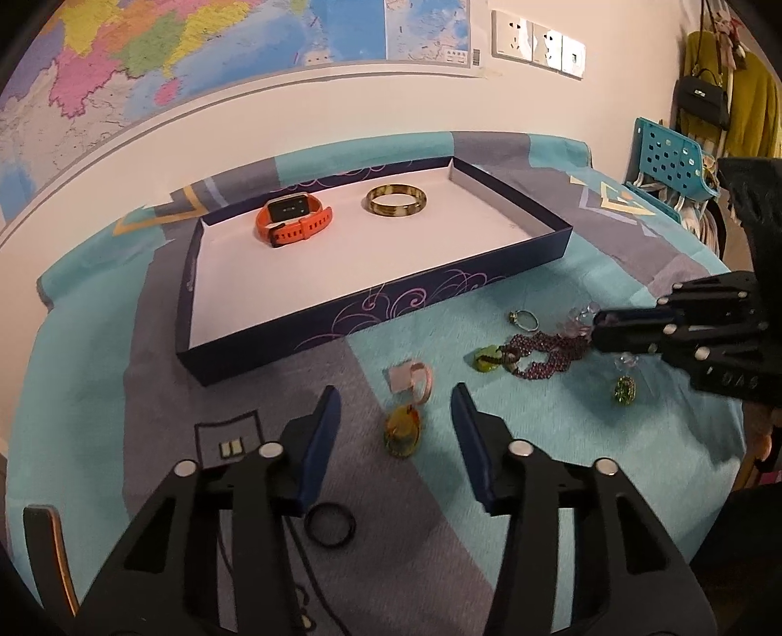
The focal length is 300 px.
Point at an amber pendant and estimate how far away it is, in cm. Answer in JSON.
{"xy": [402, 431], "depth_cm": 12.9}
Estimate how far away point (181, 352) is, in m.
0.130
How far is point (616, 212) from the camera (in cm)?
31.1
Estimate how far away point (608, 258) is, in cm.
23.5
